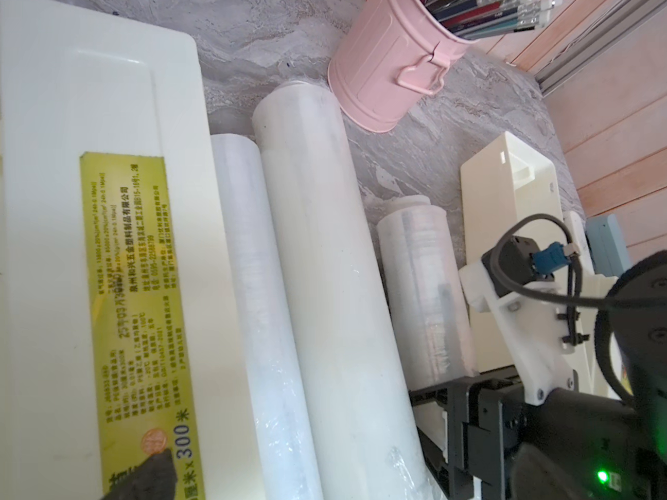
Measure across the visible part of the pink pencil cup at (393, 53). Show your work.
Actual size ≈ 11.0 cm
Endpoints: (350, 118), (425, 8)
Size in the image = √((425 - 350)² + (118 - 8)²) = 133 px
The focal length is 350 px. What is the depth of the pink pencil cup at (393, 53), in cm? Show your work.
Distance from the camera = focal length × actual size / size in the image = 350 × 11.0 / 133 = 28.9 cm
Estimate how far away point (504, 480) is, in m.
0.18
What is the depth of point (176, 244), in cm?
14.3
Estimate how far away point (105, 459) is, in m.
0.12
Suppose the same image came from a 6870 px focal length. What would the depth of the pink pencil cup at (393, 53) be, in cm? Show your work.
Distance from the camera = focal length × actual size / size in the image = 6870 × 11.0 / 133 = 568.2 cm
